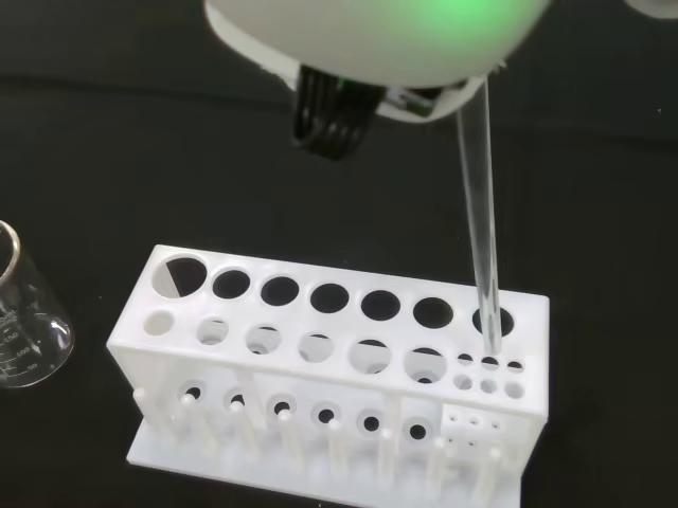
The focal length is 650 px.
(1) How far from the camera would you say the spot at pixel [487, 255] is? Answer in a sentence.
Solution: It's 0.248 m away.
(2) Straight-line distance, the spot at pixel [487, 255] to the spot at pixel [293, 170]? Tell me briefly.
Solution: Around 0.325 m.
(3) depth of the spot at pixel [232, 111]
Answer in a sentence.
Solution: Its depth is about 0.603 m.
